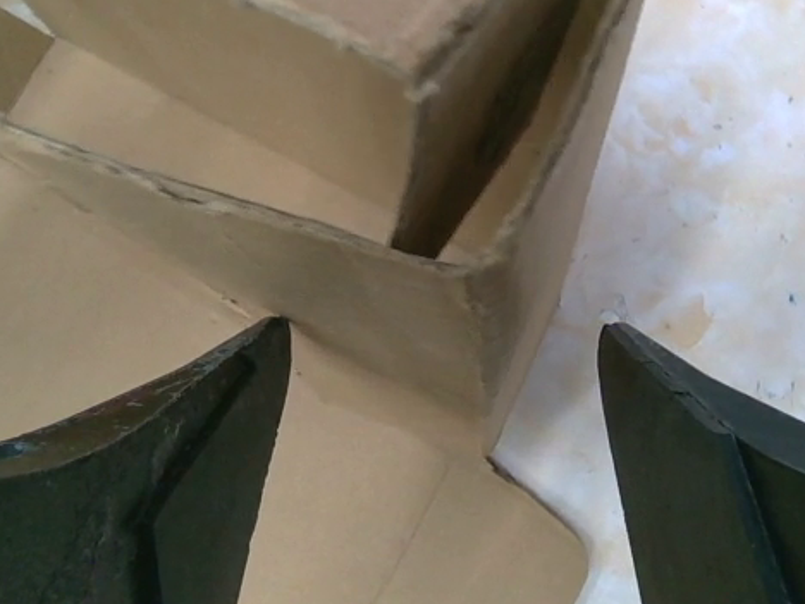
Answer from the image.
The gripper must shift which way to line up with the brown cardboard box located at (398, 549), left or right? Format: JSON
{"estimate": "left"}
